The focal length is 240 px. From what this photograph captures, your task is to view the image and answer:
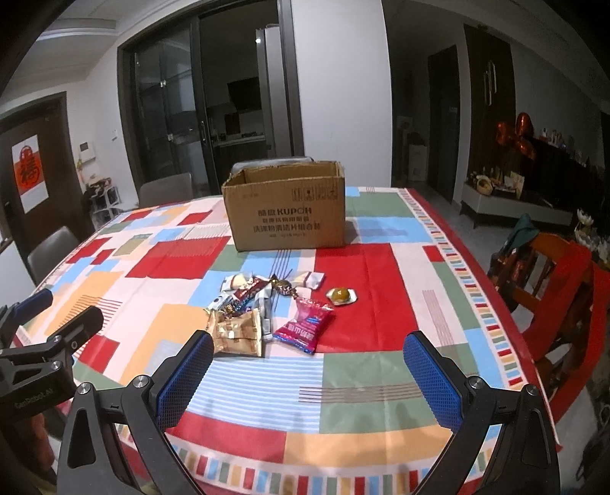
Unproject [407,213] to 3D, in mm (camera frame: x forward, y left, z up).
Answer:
(606, -275, 138)

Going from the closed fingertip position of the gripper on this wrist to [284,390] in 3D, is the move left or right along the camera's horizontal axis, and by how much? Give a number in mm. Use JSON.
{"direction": "left", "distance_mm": 29}

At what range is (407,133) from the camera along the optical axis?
3.055 metres

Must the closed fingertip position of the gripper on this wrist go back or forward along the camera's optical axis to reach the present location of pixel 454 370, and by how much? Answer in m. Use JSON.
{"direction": "back", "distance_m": 0.059}

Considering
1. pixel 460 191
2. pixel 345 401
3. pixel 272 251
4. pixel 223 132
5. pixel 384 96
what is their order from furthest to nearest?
pixel 223 132 → pixel 460 191 → pixel 384 96 → pixel 272 251 → pixel 345 401

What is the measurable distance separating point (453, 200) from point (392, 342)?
286.5 cm

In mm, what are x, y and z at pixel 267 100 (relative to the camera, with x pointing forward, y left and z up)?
(1443, 306, 1218)

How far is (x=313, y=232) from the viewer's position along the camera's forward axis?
45.5 cm

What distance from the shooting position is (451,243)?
1.521ft

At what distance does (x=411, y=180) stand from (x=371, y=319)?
3.617 m

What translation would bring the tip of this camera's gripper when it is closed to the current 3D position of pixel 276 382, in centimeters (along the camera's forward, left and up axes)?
(12.0, 3.9, -10.4)

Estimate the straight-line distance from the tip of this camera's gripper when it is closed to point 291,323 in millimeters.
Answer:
173

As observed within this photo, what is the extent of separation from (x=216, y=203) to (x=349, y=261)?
58.7 cm

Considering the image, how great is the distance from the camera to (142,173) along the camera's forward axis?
5.415 ft

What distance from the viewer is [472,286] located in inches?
13.52

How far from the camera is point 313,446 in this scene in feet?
0.599

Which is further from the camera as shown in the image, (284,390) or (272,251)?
(272,251)

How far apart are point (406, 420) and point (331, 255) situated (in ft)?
1.078

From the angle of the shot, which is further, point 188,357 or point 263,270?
point 263,270

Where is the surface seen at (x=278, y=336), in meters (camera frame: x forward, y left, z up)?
(0.291, 0.038, -0.095)

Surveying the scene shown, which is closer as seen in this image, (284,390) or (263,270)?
(284,390)

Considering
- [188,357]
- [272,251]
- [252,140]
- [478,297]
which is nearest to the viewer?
[188,357]

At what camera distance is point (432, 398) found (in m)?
0.073

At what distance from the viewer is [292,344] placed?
28.4cm

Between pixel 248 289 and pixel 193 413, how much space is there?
0.681 feet

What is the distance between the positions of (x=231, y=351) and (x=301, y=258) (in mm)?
237

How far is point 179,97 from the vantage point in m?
1.287
